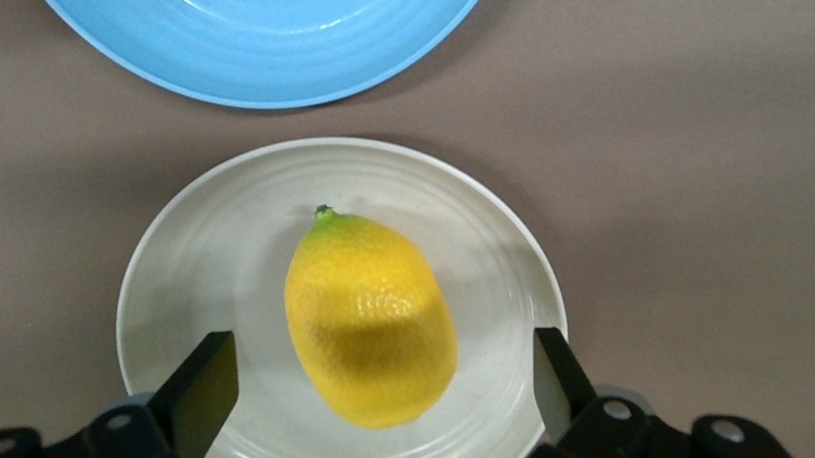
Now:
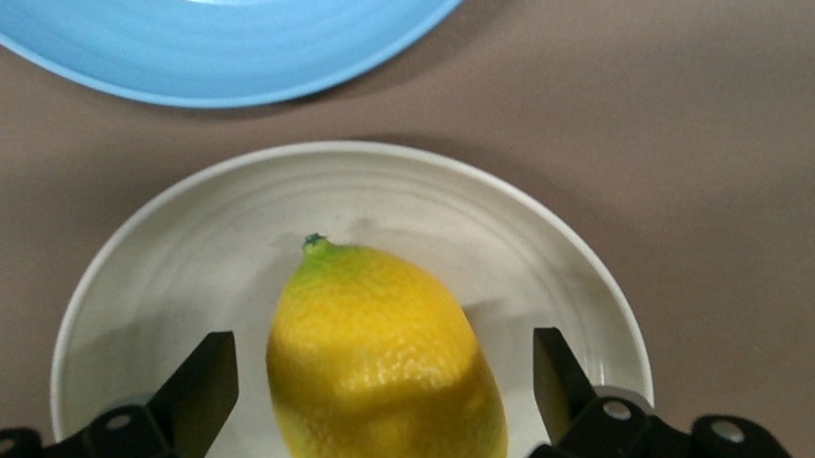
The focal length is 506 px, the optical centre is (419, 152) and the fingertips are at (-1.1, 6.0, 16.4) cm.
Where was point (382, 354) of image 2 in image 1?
[370, 288]
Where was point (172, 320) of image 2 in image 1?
[207, 269]
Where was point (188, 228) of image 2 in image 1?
[225, 197]
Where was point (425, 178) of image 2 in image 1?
[407, 168]
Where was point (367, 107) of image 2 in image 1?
[367, 112]
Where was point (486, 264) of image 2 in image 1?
[450, 235]
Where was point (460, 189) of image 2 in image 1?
[433, 178]
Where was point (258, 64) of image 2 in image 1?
[287, 77]
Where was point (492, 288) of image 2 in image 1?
[454, 253]
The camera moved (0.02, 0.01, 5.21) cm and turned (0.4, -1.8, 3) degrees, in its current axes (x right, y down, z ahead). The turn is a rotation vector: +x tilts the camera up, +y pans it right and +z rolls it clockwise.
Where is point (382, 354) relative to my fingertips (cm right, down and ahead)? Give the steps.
In image 1: (370, 288)
Lens distortion: small
With the camera's turn undone = (370, 288) rotated by (-0.4, 1.8, -3) degrees = (393, 293)
Shift in y = 293 - 354 = -61 px
Pixels from centre = 293 - 152 = 141 px
Depth = (focal length * move down - pixels from centre * move ahead) / shift = (506 * 0.01 - 141 * 5.21) / (-61) = (5.06 - 734.61) / (-61) = -729.55 / (-61) = 12.0 cm
Right of the camera = (x - centre x) * depth / focal length = (382 - 419) * 12.0 / 506 = -0.9 cm
Down from the camera = (y - centre y) * depth / focal length = (354 - 152) * 12.0 / 506 = 4.8 cm
Offset = (right, down, depth) - fingertips = (-0.9, 4.8, 12.0) - (-1.1, 6.0, 16.4) = (0.2, -1.2, -4.4) cm
Between the fingers? maybe
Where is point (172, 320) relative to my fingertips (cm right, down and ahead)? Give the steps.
In image 1: (207, 269)
Lens distortion: small
With the camera's turn undone = (207, 269) rotated by (-0.4, 1.8, -3) degrees = (232, 282)
Shift in x = 232 - 172 = 60 px
Pixels from centre = 232 - 419 = -187 px
Depth = (focal length * move right - pixels from centre * move ahead) / shift = (506 * 0.02 - (-187) * 5.21) / 60 = (10.12 - (-974.27)) / 60 = 984.39 / 60 = 16.4 cm
Right of the camera = (x - centre x) * depth / focal length = (172 - 419) * 16.4 / 506 = -8.0 cm
Down from the camera = (y - centre y) * depth / focal length = (320 - 152) * 16.4 / 506 = 5.4 cm
Offset = (right, down, depth) - fingertips = (-8.0, 5.4, 16.4) - (-1.1, 6.0, 16.4) = (-6.9, -0.6, 0.0) cm
Between the fingers? no
